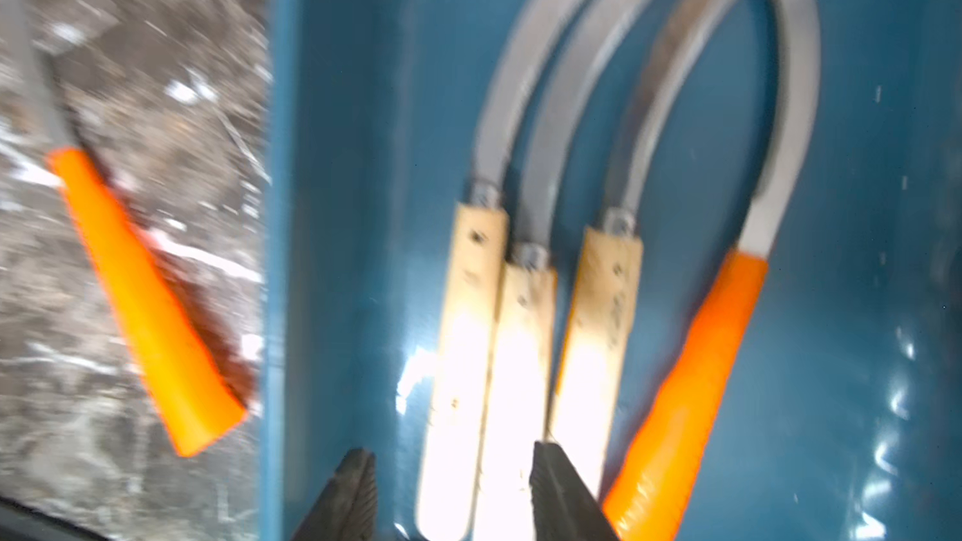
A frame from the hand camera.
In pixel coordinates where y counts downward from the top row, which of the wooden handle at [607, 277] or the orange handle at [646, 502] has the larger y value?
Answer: The orange handle.
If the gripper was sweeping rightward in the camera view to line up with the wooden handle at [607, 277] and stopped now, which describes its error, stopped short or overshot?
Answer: Stopped short.
